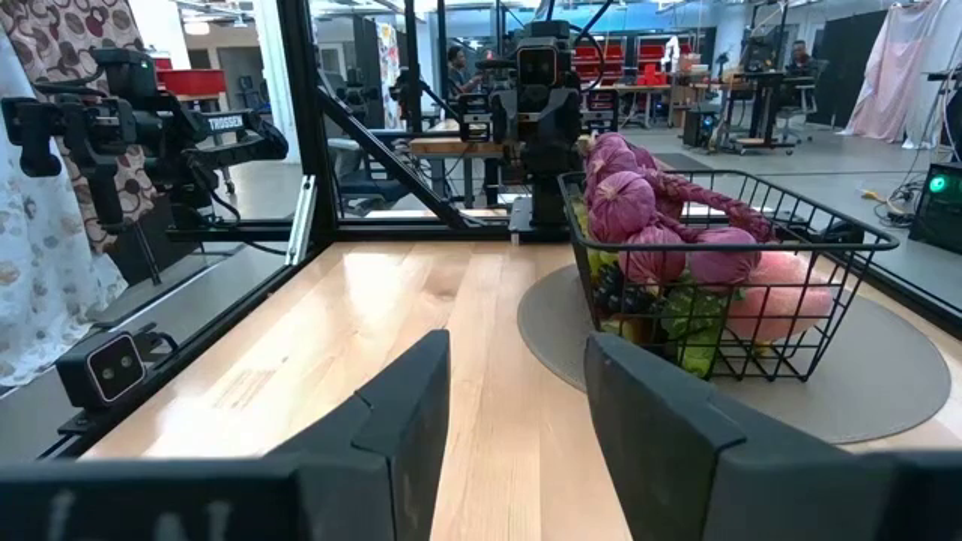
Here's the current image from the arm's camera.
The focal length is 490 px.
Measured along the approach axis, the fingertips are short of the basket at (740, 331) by 0.26 meters.
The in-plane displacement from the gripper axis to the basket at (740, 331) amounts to 0.20 meters right and 0.13 meters down.
